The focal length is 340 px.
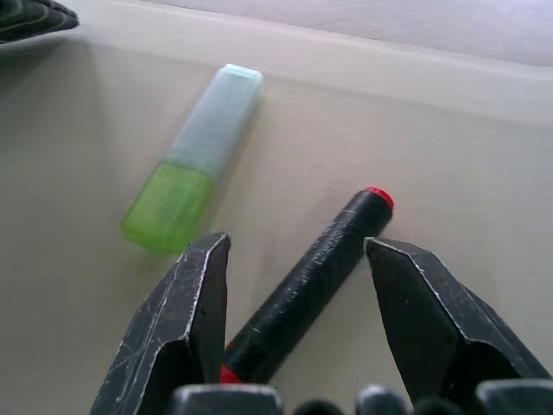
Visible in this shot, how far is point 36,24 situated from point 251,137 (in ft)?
0.40

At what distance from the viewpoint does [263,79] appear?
184 millimetres

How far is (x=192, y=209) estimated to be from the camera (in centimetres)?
13.7

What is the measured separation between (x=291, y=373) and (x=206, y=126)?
11.1 centimetres

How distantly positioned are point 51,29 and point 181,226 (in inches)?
5.47

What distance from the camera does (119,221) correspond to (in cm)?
13.6

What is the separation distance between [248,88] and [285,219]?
3.02 inches

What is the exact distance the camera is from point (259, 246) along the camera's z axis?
0.440 ft

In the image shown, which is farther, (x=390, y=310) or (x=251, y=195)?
(x=251, y=195)

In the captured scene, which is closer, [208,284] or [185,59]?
[208,284]

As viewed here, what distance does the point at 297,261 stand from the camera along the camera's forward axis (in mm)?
131

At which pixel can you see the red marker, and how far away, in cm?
[307,290], 12.0 cm

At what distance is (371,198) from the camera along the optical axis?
0.455 ft

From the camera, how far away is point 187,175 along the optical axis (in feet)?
0.47

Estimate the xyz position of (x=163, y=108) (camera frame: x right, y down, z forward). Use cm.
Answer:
(-5.4, -4.9, 16.8)

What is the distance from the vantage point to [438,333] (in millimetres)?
64

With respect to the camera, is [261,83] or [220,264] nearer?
[220,264]

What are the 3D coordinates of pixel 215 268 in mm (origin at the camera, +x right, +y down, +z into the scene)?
(-13, 14, 76)
